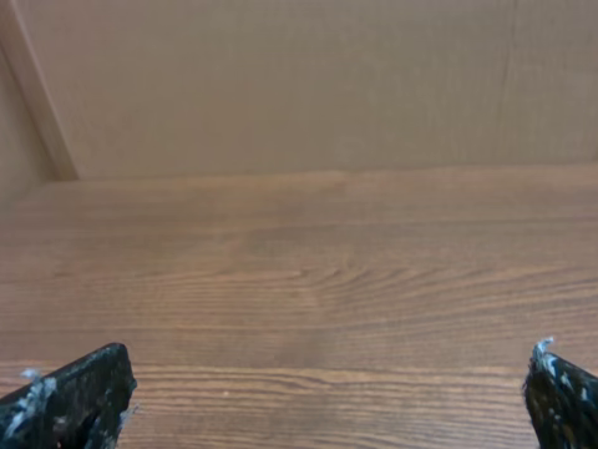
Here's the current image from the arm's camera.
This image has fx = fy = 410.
Prompt: Has the spot at pixel (20,25) got more than 80 cm of space between it and the camera? (Y/N)
Response: N

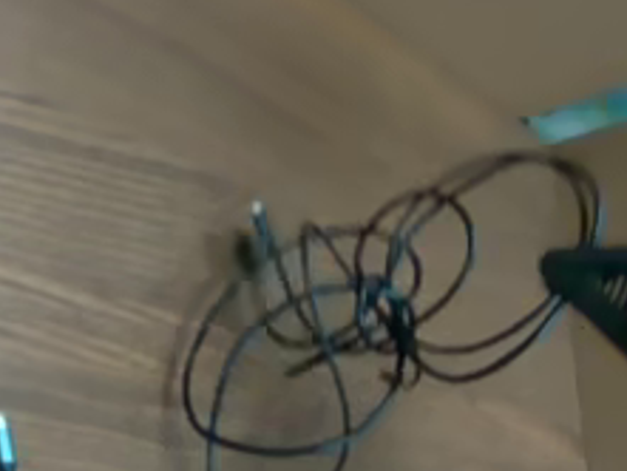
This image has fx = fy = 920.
Prompt: Has the spot at pixel (313,202) got more than 190 cm of space between it and the camera? (Y/N)
Response: N

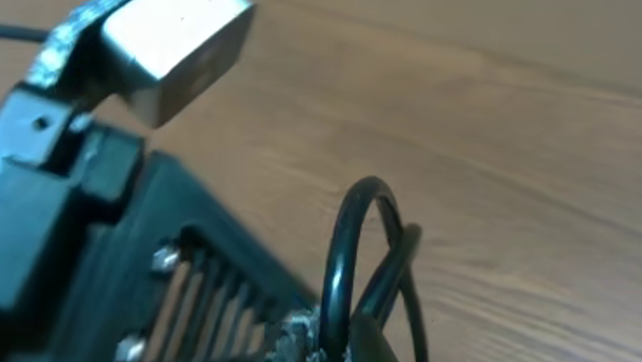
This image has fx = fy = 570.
Prompt: Has the spot at pixel (181,16) got more than 7.5 cm of space between it and the camera? (Y/N)
Response: Y

